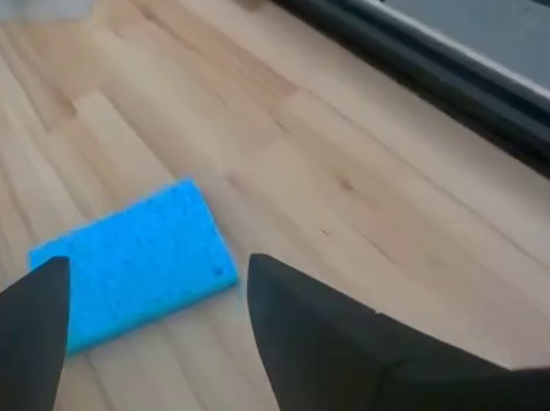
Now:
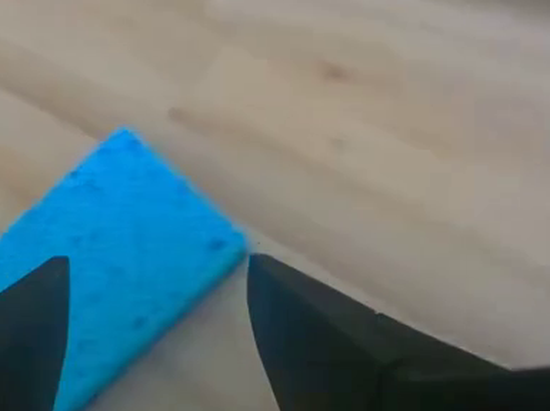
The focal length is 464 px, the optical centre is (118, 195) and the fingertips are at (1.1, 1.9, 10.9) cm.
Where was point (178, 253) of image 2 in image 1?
[195, 268]
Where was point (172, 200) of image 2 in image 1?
[201, 235]
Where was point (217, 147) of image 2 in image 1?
[247, 209]
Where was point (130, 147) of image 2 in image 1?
[190, 192]
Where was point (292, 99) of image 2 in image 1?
[310, 193]
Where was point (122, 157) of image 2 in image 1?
[183, 197]
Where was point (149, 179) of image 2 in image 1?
[193, 217]
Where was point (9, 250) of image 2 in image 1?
[96, 232]
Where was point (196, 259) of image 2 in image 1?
[204, 275]
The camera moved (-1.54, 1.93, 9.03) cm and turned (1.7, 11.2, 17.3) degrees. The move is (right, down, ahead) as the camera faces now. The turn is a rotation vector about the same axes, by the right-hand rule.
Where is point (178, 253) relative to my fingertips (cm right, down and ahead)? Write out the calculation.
Match in image 1: (195, 268)
Lens distortion: small
Corrected for the turn = (195, 268) rotated by (-1.7, -11.2, -17.3) degrees = (125, 268)
Shift in x = 125 − 178 = -53 px
Pixels from centre = 125 − 118 = 7 px
Depth = (focal length × move right − pixels from centre × move ahead) / shift = (464 × (-1.54) − 7 × 9.03) / (-53) = (-714.56 − 63.21) / (-53) = -777.77 / (-53) = 14.7 cm
Right of the camera = (x − centre x) × depth / focal length = (178 − 118) × 14.7 / 464 = 1.9 cm
Down from the camera = (y − centre y) × depth / focal length = (253 − 195) × 14.7 / 464 = 1.8 cm
Offset = (right, down, depth) − fingertips = (1.9, 1.8, 14.7) − (1.1, 1.9, 10.9) = (0.8, -0.1, 3.8) cm
Would the fingertips close on that exact spot? no
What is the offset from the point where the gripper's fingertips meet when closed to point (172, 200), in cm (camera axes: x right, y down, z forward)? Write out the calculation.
Match in image 1: (201, 235)
Lens distortion: small
Corrected for the turn = (201, 235) rotated by (-1.7, -11.2, -17.3) degrees = (121, 235)
Shift in x = 121 − 172 = -51 px
Pixels from centre = 121 − 118 = 3 px
Depth = (focal length × move right − pixels from centre × move ahead) / shift = (464 × (-1.54) − 3 × 9.03) / (-51) = (-714.56 − 27.09) / (-51) = -741.65 / (-51) = 14.5 cm
Right of the camera = (x − centre x) × depth / focal length = (172 − 118) × 14.5 / 464 = 1.7 cm
Down from the camera = (y − centre y) × depth / focal length = (200 − 195) × 14.5 / 464 = 0.2 cm
Offset = (right, down, depth) − fingertips = (1.7, 0.2, 14.5) − (1.1, 1.9, 10.9) = (0.6, -1.7, 3.6) cm
Would the fingertips close on that exact spot? no
